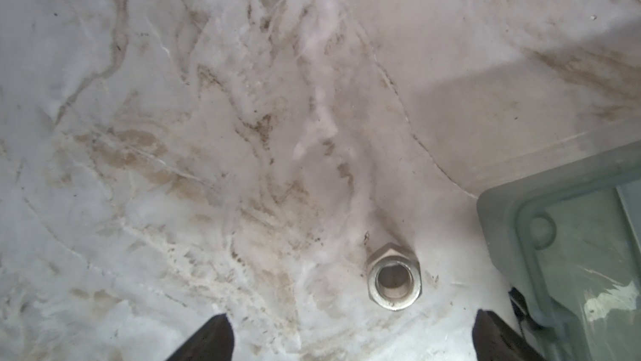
Is the tool tip left of the silver nut near (393, 282)? Reply YES or NO. Answer: YES
What is the projected distance from the fingertips to the silver nut near (393, 282) along the approach direction? Round it. Answer in a sentence. Answer: The silver nut near (393, 282) lies ahead of the gripper tips, along the gripper axis, by 4 centimeters.
